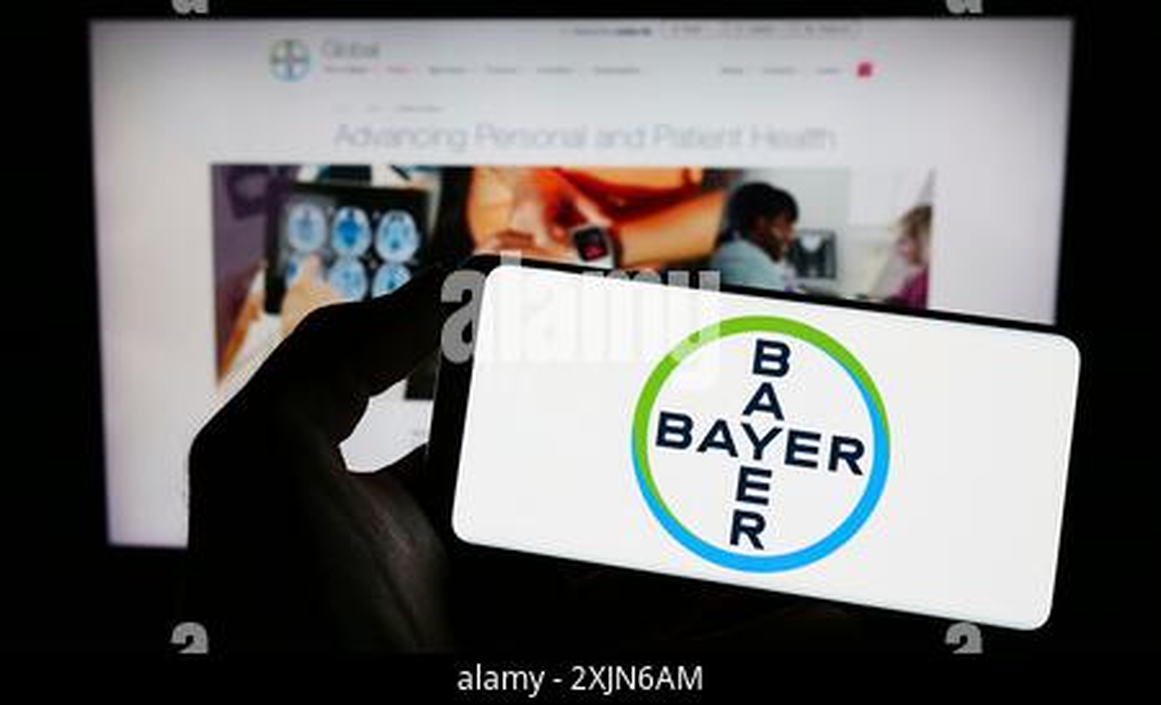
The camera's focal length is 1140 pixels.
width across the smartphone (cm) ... 7
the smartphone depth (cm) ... 28
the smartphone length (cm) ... 16
